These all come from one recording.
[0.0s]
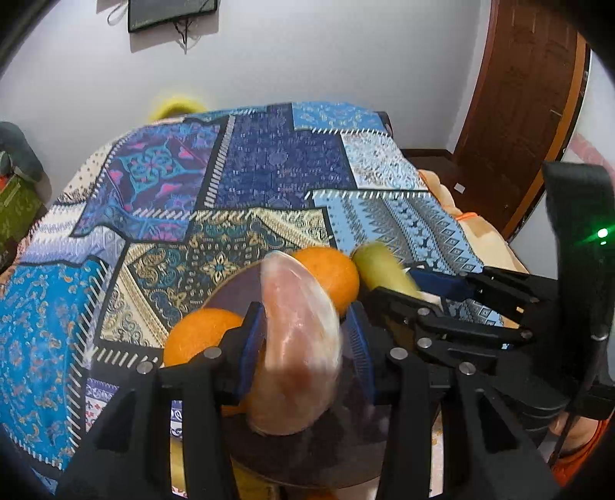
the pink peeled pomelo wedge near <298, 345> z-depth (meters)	0.102
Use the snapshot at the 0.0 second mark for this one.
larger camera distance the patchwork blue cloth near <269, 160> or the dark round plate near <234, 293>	patchwork blue cloth
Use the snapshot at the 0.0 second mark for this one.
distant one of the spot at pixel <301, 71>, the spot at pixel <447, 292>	spot at pixel <301, 71>
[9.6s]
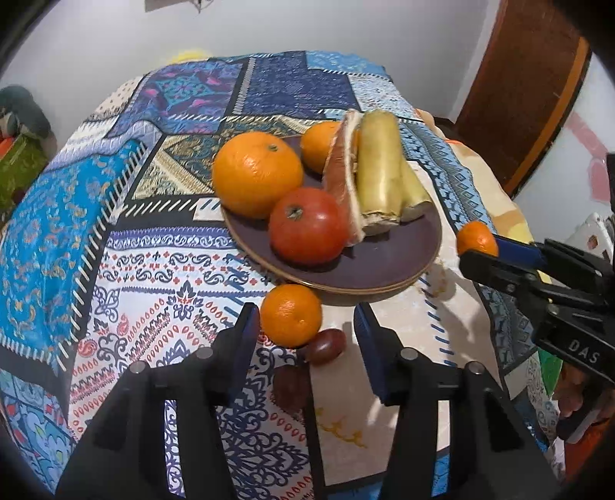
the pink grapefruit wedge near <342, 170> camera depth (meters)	0.161
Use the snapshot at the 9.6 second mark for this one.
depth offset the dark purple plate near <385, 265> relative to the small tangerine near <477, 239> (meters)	0.050
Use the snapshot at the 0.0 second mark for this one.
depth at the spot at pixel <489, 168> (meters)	1.420
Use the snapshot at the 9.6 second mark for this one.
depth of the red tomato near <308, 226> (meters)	0.129
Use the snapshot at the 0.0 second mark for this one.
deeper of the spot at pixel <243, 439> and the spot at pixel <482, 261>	spot at pixel <482, 261>
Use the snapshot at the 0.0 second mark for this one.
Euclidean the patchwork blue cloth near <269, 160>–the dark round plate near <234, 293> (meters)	0.239
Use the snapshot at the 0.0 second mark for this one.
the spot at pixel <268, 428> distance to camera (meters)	0.091
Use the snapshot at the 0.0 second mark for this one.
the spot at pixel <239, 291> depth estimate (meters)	0.182
